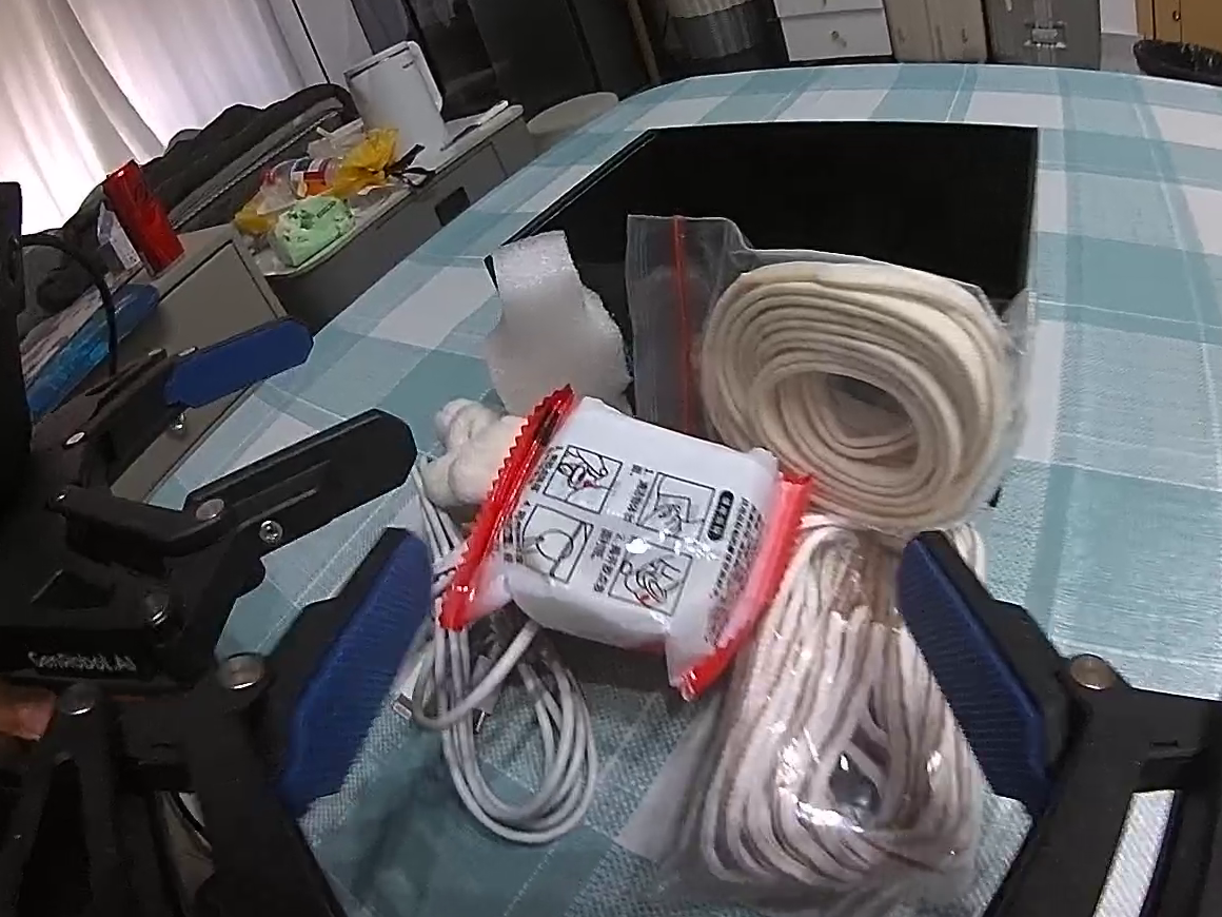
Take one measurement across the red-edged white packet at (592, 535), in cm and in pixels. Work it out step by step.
Physical span: about 6.5 cm
Opposite edges: (485, 502), (774, 593)
Span in pixels = sqrt((774 - 485)^2 + (593 - 502)^2) = 303 px
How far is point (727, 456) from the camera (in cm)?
13.8
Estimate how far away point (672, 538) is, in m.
0.123
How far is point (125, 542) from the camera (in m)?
0.093
